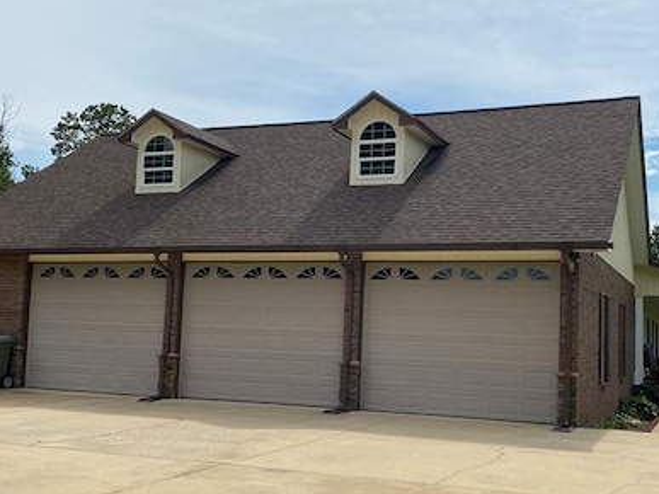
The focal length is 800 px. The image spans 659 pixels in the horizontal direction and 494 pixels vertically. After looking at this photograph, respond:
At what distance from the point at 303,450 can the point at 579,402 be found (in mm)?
5637

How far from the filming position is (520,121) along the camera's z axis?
1875 centimetres

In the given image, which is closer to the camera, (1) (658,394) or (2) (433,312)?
(2) (433,312)

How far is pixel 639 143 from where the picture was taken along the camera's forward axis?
18.4 m

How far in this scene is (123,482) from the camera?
26.5 ft

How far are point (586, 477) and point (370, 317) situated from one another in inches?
269

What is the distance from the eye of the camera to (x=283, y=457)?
980cm

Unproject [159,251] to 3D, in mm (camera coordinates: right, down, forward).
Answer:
(-3456, 91, 16439)

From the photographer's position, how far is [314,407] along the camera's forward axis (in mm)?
15362

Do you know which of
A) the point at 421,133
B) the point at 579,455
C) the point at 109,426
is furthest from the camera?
the point at 421,133

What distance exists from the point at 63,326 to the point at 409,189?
328 inches

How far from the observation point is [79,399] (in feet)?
53.3

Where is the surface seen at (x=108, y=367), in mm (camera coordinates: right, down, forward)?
(-4799, 2614, 17540)

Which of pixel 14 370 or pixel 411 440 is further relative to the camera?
pixel 14 370

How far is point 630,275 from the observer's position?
21.9m

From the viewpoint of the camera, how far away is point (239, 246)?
15.6m

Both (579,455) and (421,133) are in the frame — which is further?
(421,133)

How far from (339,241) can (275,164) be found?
5.24 m

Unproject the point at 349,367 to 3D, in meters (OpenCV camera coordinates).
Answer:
(0.39, 2.27, 15.04)

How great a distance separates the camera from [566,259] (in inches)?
523

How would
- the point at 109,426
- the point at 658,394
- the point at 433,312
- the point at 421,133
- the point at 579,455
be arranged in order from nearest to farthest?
the point at 579,455 → the point at 109,426 → the point at 433,312 → the point at 421,133 → the point at 658,394

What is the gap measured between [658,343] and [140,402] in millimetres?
25851

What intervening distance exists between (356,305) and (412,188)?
306cm
